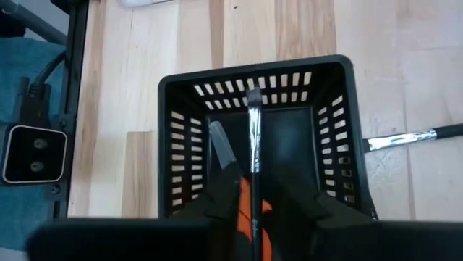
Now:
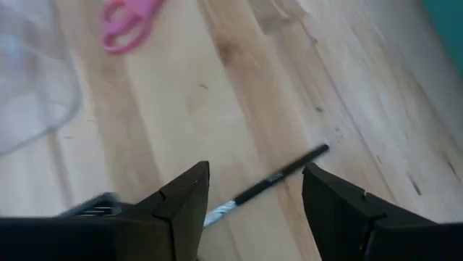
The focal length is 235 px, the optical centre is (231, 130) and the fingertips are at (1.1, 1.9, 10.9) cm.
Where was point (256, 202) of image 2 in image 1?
[455, 141]
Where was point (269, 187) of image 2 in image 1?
out of view
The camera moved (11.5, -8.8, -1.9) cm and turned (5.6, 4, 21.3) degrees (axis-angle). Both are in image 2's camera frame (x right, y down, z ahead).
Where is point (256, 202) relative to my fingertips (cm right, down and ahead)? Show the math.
Match in image 1: (455, 141)
Lens distortion: small
Corrected for the turn = (455, 141) rotated by (-5.6, -4, -21.3) degrees = (418, 88)
Disparity in x = 418 - 256 = 162 px
Pixels from centre = 418 - 231 = 187 px
Depth = (focal length * move right - pixels from centre * move ahead) / disparity = (235 * 11.5 - 187 * (-1.9)) / 162 = (2702.5 - (-355.3)) / 162 = 3057.8 / 162 = 18.9 cm
Right of the camera = (x - centre x) * depth / focal length = (256 - 231) * 18.9 / 235 = 2.0 cm
Down from the camera = (y - centre y) * depth / focal length = (202 - 130) * 18.9 / 235 = 5.8 cm
From the fingertips = (right, down, depth) - fingertips = (2.0, 5.8, 18.9) - (1.1, 1.9, 10.9) = (0.9, 3.9, 8.0) cm
If I closed now, would that point be between the fingertips? no
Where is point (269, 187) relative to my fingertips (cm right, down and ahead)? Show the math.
Match in image 1: out of view, so can't triangulate
Estimated depth: about 18.5 cm
Right of the camera = (x - centre x) * depth / focal length = (269 - 231) * 18.5 / 235 = 3.0 cm
Down from the camera = (y - centre y) * depth / focal length = (187 - 130) * 18.5 / 235 = 4.5 cm
From the fingertips = (right, down, depth) - fingertips = (3.0, 4.5, 18.5) - (1.1, 1.9, 10.9) = (1.9, 2.6, 7.6) cm
If I closed now, would that point be between the fingertips? no
